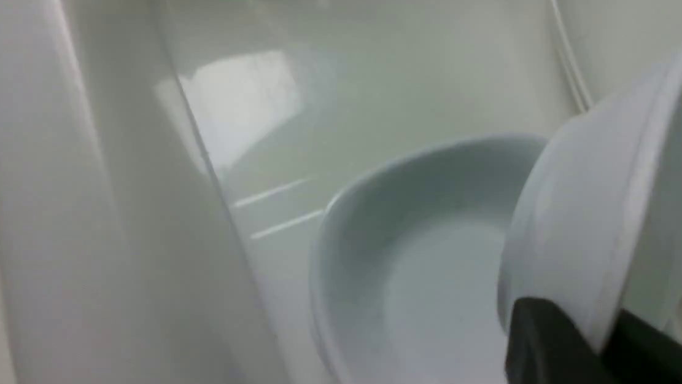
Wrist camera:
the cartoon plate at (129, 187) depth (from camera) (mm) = Not visible.
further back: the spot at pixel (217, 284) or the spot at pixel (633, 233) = spot at pixel (217, 284)
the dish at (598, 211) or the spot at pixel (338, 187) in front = dish at (598, 211)
